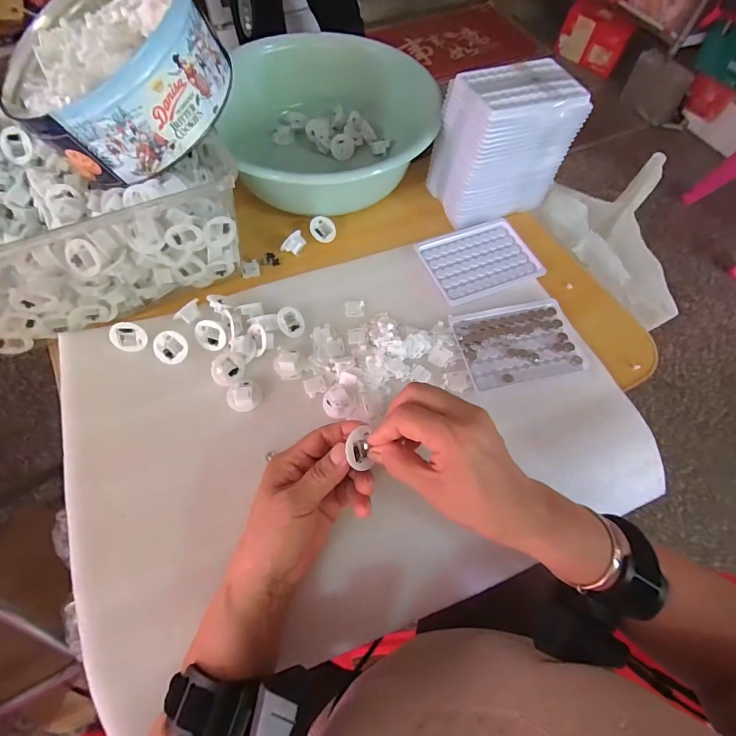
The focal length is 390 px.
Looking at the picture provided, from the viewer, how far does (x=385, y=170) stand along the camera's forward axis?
47.8 cm

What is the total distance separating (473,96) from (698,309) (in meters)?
1.459

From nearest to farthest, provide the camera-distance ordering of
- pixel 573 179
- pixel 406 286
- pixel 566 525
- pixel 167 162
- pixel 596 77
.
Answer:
pixel 566 525 → pixel 167 162 → pixel 406 286 → pixel 573 179 → pixel 596 77

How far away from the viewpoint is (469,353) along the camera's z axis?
1.326 ft

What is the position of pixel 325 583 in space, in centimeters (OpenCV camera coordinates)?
(-3.4, 17.1, 30.7)

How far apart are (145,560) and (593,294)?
0.533 m

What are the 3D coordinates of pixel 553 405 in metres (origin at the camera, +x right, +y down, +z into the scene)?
(0.182, 0.036, 0.379)

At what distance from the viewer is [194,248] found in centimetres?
38.0

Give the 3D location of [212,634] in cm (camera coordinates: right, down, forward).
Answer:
(-10.5, 18.0, 26.2)

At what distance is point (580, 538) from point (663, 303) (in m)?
0.450

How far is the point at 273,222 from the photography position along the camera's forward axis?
1.613 ft

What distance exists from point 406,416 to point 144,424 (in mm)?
257

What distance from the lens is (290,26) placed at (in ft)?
4.857

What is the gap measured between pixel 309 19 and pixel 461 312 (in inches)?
65.24

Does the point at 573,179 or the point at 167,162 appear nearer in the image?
the point at 167,162

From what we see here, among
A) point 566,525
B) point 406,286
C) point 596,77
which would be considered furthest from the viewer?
point 596,77

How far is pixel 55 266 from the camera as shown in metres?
0.359

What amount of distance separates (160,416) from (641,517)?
4.007ft

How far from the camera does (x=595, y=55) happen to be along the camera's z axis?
2.064 meters

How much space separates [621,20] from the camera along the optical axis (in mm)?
1875

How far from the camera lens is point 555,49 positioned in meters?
2.143

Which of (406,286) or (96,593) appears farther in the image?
(406,286)

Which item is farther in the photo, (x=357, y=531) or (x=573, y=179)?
(x=573, y=179)
